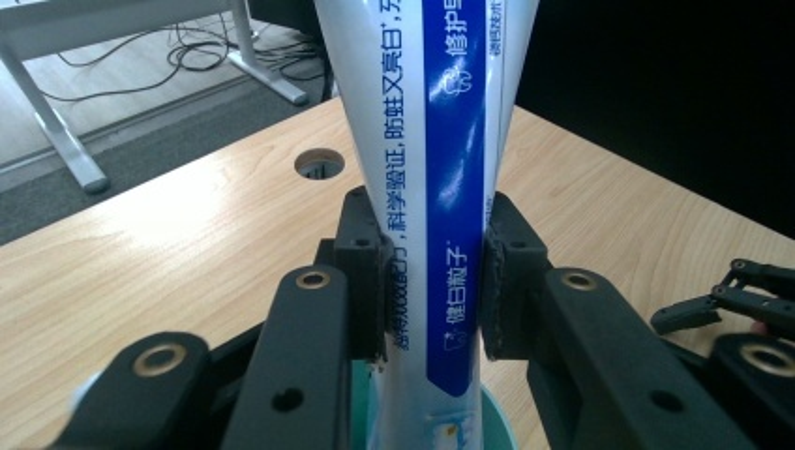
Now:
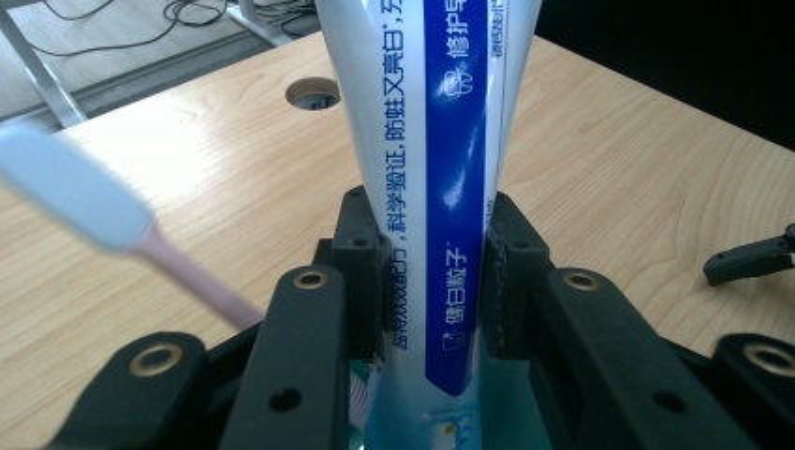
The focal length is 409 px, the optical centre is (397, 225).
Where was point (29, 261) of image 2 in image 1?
[82, 324]
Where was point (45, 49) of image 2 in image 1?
[53, 95]
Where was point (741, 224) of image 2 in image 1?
[686, 278]
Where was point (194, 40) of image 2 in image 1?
[196, 84]
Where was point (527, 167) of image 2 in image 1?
hidden
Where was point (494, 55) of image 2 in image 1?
moved
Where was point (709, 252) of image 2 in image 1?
[658, 305]
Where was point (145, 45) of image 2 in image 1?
[149, 90]
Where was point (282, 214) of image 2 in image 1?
hidden
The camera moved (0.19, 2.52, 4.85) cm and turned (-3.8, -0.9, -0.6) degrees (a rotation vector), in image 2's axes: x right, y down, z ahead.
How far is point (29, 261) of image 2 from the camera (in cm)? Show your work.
Match in image 1: (82, 324)
Lens distortion: small
Corrected for the turn = (82, 324) rotated by (3.8, 0.9, 0.6) degrees = (95, 292)
Shift in x = 95 − 29 = 66 px
Pixels from centre = 95 − 397 = -302 px
Depth = (focal length × move right − pixels from centre × move ahead) / shift = (409 × 0.19 − (-302) × 4.85) / 66 = (77.71 − (-1464.7)) / 66 = 1542.41 / 66 = 23.4 cm
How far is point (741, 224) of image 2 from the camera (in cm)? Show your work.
Match in image 1: (686, 278)
Lens distortion: small
Corrected for the turn = (686, 278) rotated by (3.8, 0.9, 0.6) degrees = (693, 254)
Shift in x = 693 − 741 = -48 px
Pixels from centre = 693 − 397 = 296 px
Depth = (focal length × move right − pixels from centre × move ahead) / shift = (409 × 0.19 − 296 × 4.85) / (-48) = (77.71 − 1435.6) / (-48) = -1357.89 / (-48) = 28.3 cm
